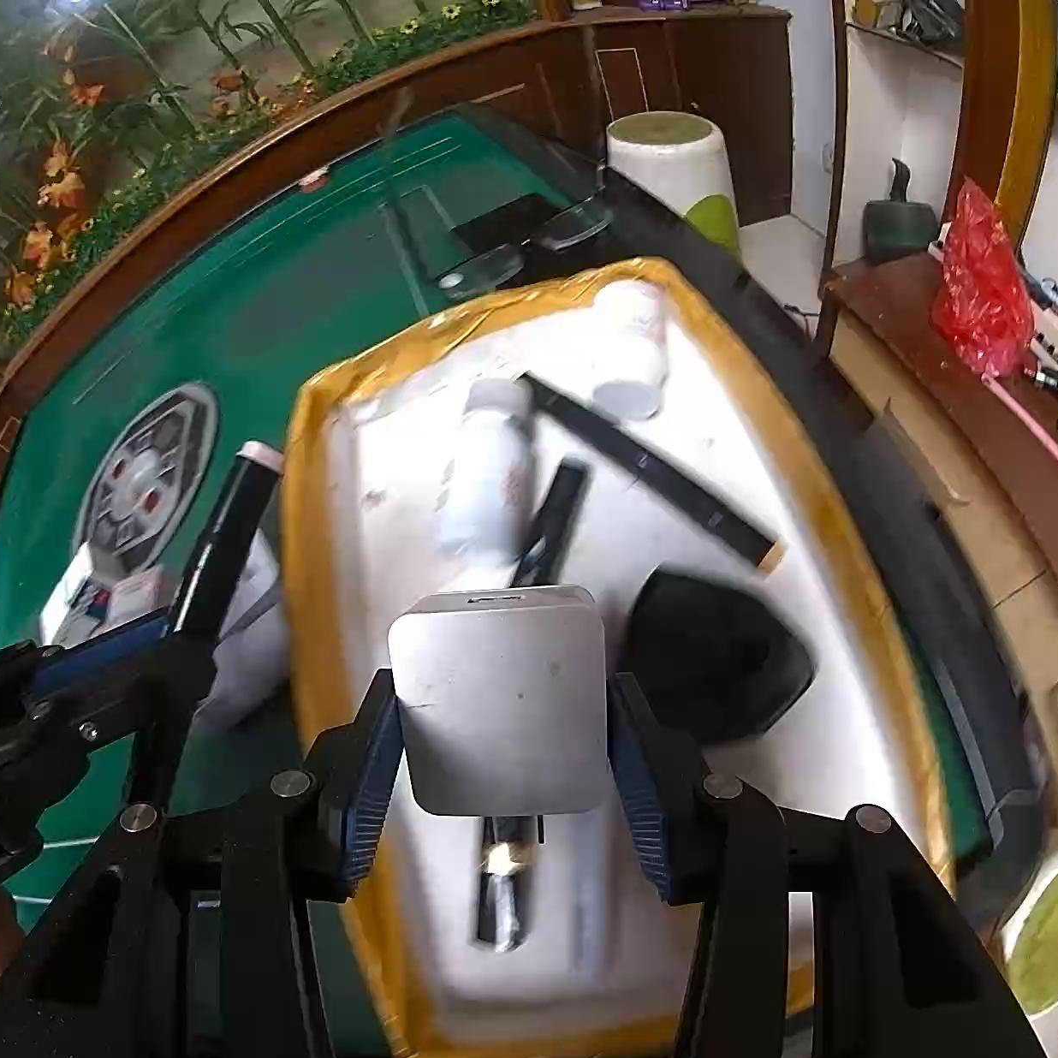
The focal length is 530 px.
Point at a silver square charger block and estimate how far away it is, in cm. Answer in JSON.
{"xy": [502, 698], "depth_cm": 10.4}
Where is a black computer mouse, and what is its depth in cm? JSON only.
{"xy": [716, 660], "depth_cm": 15.7}
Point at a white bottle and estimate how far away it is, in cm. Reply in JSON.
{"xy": [493, 480], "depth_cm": 19.8}
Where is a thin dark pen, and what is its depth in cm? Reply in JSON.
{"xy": [506, 891], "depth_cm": 15.7}
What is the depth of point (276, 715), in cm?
22.4
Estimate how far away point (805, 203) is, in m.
1.14
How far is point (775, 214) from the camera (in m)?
1.24
